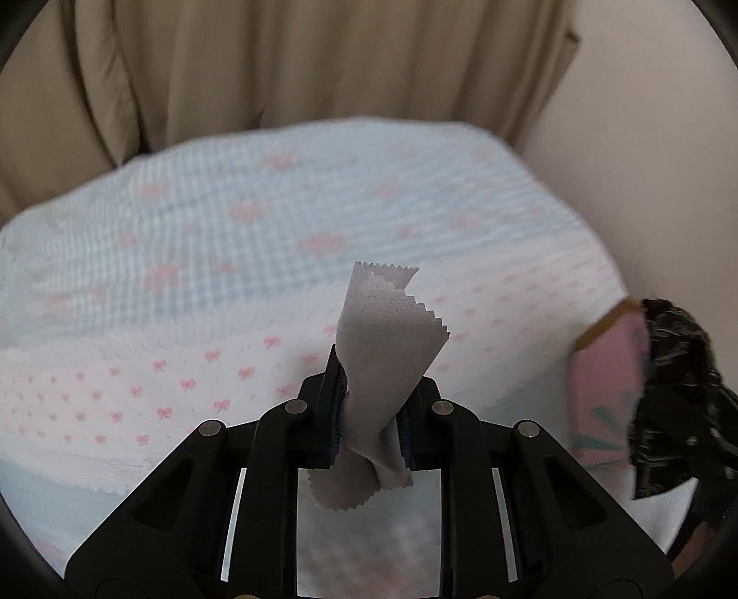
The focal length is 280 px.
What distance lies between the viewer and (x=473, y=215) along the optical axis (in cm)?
41.9

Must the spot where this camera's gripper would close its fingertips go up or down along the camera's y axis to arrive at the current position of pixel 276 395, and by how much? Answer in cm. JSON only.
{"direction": "down", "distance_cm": 5.9}

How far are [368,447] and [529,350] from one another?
0.28 meters

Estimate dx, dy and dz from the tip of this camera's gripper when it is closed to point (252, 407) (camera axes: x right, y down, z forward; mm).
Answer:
(-102, 69, 86)

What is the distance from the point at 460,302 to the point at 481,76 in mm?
656

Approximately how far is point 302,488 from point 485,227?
1.355 ft

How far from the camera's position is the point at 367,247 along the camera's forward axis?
0.35 meters

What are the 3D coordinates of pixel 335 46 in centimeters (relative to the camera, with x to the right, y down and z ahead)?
(-6.9, -49.4, 41.9)

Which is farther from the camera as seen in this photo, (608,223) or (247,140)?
(608,223)

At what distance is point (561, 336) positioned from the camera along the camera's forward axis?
0.31 metres

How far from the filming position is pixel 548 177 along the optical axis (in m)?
0.64

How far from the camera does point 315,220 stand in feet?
1.17

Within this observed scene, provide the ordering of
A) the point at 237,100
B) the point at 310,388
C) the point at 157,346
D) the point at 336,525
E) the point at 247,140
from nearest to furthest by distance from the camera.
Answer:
the point at 310,388, the point at 336,525, the point at 157,346, the point at 247,140, the point at 237,100

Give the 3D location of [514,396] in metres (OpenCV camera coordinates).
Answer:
(0.154, 0.114, 0.258)

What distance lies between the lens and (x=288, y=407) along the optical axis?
80 mm

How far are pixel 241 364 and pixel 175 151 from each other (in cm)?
36.2

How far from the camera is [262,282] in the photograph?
29.4cm

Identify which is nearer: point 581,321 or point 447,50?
point 581,321

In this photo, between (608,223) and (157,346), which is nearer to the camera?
(157,346)

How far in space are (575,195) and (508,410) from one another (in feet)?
2.11

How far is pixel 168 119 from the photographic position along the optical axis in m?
0.40

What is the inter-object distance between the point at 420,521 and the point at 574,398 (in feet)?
0.72

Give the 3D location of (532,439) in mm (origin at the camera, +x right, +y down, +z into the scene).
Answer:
(47, 44, 63)

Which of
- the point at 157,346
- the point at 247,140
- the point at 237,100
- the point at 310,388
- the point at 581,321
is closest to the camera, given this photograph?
the point at 310,388

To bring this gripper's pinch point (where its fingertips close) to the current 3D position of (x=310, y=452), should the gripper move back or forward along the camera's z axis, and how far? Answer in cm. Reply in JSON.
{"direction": "back", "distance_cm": 6.2}

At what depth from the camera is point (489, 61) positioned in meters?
0.52

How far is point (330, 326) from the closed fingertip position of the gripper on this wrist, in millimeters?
152
